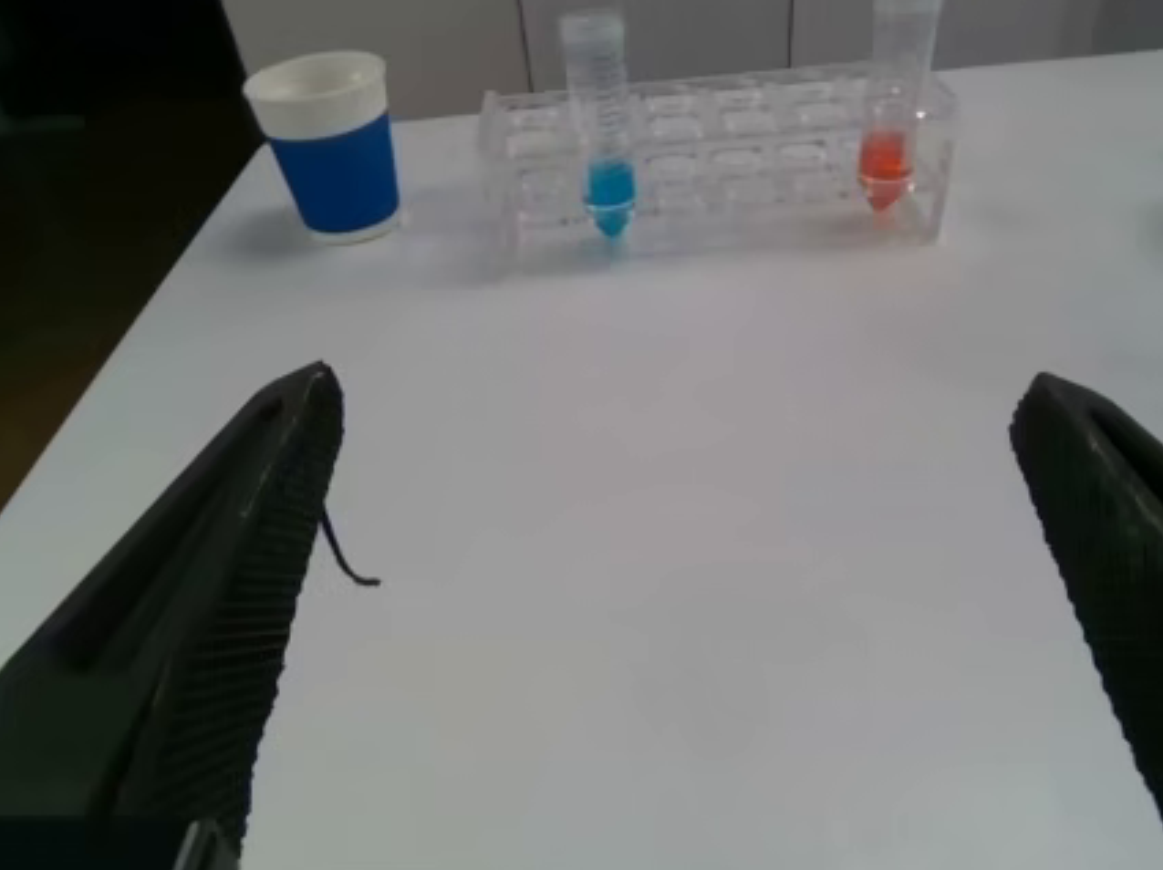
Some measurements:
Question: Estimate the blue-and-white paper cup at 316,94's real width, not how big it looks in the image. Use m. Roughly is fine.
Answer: 0.06 meters, roughly.

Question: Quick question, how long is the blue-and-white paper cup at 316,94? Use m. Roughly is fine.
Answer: Around 0.11 meters long.

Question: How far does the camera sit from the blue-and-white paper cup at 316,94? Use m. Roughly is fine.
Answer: The blue-and-white paper cup at 316,94 sits about 0.51 meters away.

